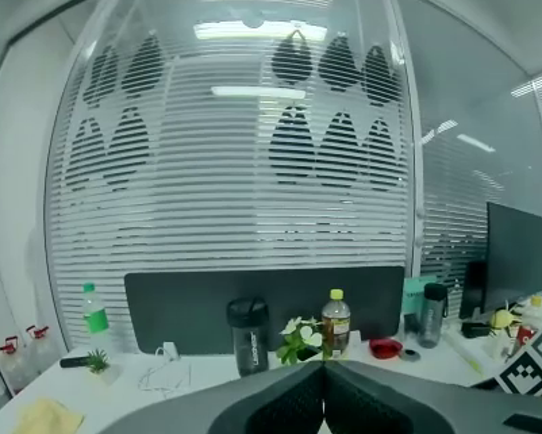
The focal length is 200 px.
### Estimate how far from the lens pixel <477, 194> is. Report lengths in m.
approx. 0.593 metres

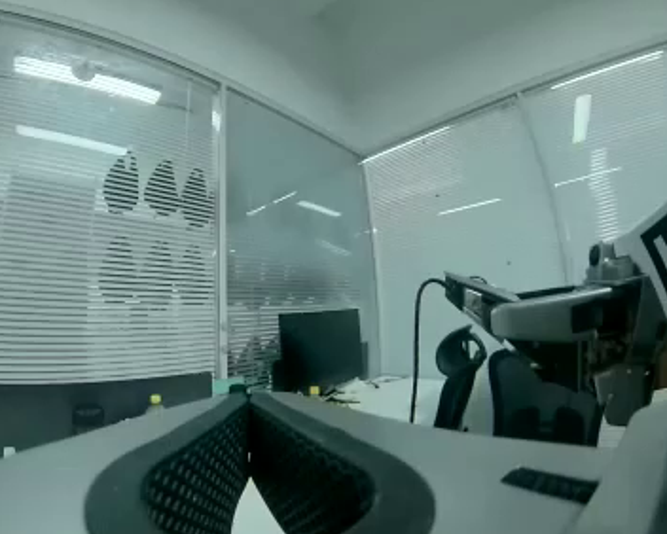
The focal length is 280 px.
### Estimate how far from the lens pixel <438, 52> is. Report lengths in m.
approx. 1.814 metres

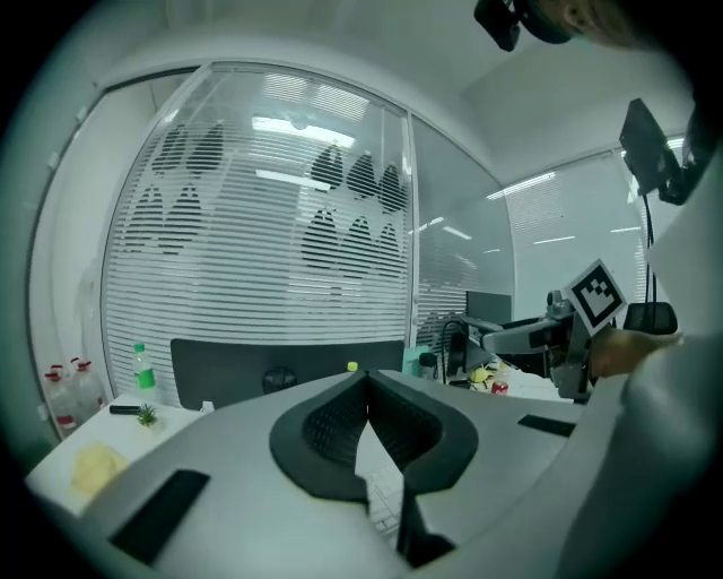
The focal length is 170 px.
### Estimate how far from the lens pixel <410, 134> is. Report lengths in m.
approx. 0.749 metres

